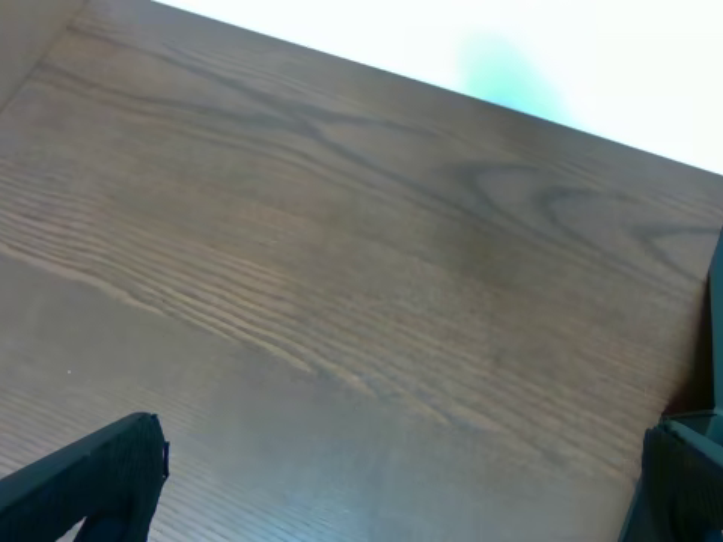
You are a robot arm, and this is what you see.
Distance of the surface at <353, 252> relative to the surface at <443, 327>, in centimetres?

12.0 cm

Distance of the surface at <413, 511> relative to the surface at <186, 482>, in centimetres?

20.2 cm

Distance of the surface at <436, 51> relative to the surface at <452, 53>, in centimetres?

1.9 cm

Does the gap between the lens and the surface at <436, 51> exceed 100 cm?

Nope

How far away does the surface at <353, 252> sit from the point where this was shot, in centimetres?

50.5 cm

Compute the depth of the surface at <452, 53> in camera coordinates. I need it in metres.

0.515 m

